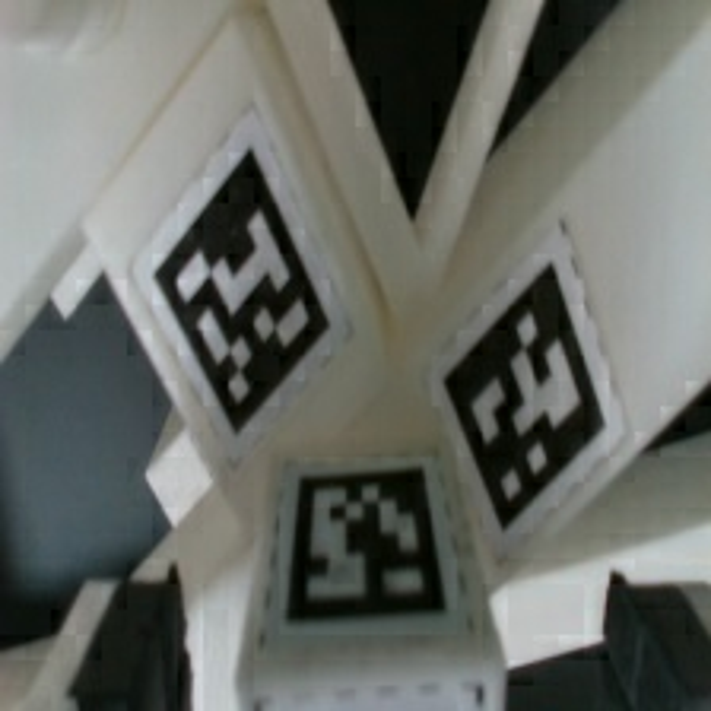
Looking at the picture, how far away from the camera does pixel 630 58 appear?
0.083m

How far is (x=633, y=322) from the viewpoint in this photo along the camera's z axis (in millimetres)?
84

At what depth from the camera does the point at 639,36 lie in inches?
3.30

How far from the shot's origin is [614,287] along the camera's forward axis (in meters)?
0.082

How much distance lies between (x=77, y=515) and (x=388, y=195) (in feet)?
0.580

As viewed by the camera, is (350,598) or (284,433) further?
(284,433)

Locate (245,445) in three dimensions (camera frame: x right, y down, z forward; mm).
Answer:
(-20, 10, 88)

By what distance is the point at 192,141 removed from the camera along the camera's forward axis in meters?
0.077

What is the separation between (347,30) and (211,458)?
10.6cm

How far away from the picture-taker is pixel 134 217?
80mm

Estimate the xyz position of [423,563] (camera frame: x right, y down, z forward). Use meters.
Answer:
(0.009, 0.017, 0.069)

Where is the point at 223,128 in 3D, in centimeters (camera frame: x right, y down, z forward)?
(-2.1, -1.9, 7.7)

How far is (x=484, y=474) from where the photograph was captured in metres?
0.090

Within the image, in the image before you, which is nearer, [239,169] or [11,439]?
[239,169]

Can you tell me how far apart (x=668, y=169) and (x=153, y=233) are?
0.081m

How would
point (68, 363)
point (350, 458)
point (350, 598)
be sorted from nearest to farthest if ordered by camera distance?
point (350, 598) < point (350, 458) < point (68, 363)

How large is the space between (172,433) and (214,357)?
11.1 centimetres

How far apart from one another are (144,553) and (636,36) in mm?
202

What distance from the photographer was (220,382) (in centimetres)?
8.6

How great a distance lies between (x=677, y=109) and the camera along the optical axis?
0.250ft

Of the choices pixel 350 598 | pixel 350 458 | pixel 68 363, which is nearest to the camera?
pixel 350 598

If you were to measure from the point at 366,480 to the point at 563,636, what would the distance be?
0.435ft

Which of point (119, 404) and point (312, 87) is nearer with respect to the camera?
point (312, 87)
